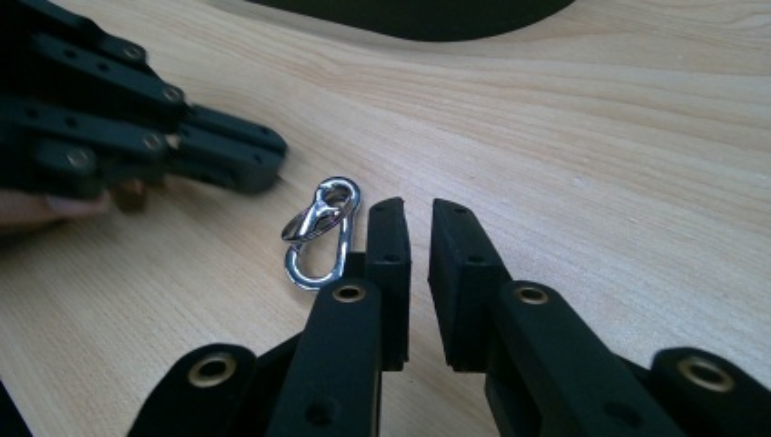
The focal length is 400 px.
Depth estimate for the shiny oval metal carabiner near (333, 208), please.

I'd say 0.154 m.

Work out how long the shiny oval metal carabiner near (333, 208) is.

Roughly 0.046 m.

